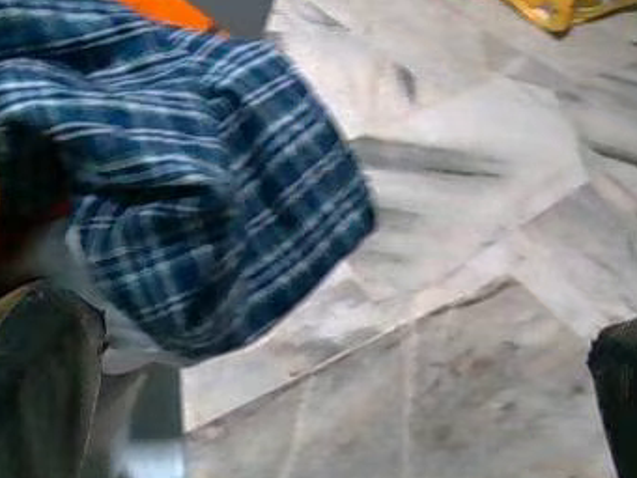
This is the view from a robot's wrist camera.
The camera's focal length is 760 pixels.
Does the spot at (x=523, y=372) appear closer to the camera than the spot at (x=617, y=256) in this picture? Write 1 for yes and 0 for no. 1
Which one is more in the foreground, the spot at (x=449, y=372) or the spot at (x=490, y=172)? Looking at the spot at (x=449, y=372) and the spot at (x=490, y=172), the camera sits closer to the spot at (x=449, y=372).
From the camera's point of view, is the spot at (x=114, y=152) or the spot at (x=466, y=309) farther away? Of the spot at (x=466, y=309) and the spot at (x=114, y=152), the camera is farther from the spot at (x=466, y=309).
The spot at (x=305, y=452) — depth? The distance from the camera to the spot at (x=305, y=452) comes out to 900 millimetres.
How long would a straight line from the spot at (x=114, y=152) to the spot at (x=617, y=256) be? Straight-line distance, the spot at (x=114, y=152) to the spot at (x=617, y=256): 1137 millimetres.
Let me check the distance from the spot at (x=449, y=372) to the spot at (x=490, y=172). The segment joining the spot at (x=449, y=372) and the spot at (x=490, y=172) has a length of 420 millimetres.
